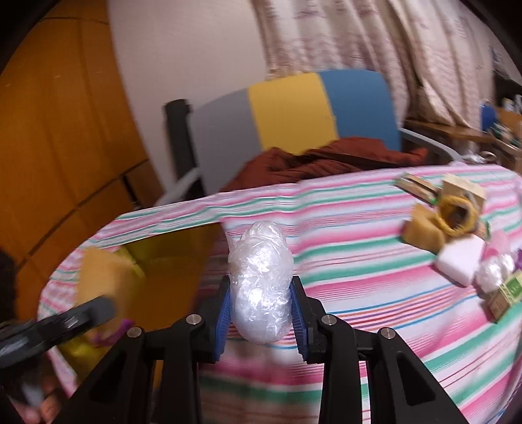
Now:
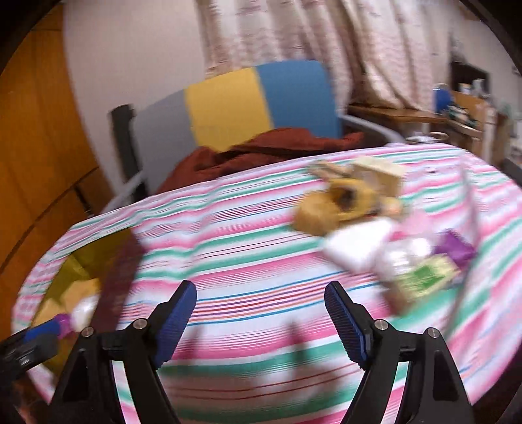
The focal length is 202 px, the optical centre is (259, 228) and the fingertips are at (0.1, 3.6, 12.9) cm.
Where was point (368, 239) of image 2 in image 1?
[473, 254]
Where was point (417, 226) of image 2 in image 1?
[501, 244]
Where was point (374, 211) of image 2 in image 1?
[474, 229]
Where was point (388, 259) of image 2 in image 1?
[488, 272]
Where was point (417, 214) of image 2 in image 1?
[499, 233]
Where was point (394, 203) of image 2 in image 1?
[482, 222]
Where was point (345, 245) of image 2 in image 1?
[456, 259]
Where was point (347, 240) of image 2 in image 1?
[458, 255]
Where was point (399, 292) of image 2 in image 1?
[494, 302]
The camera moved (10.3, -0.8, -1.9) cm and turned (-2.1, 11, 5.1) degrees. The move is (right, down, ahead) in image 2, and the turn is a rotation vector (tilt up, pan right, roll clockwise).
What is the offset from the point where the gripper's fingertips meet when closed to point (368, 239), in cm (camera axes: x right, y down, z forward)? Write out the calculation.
Same point in image 1: (473, 254)
Lens distortion: too large to triangulate
Estimated depth ≈ 20.6 cm
Right of the camera ≈ 12.5 cm
Down from the camera ≈ 1.2 cm
Offset = (right, down, depth) - fingertips = (12.5, 1.2, 20.6) - (0.1, 3.6, 12.9) = (12.4, -2.4, 7.7) cm
Between the fingers? no
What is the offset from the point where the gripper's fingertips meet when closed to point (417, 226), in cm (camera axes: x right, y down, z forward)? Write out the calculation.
Same point in image 1: (501, 244)
Lens distortion: too large to triangulate
Estimated depth ≈ 18.4 cm
Right of the camera ≈ 18.7 cm
Down from the camera ≈ -0.2 cm
Offset = (right, down, depth) - fingertips = (18.7, -0.2, 18.4) - (0.1, 3.6, 12.9) = (18.6, -3.8, 5.5) cm
Between the fingers? no
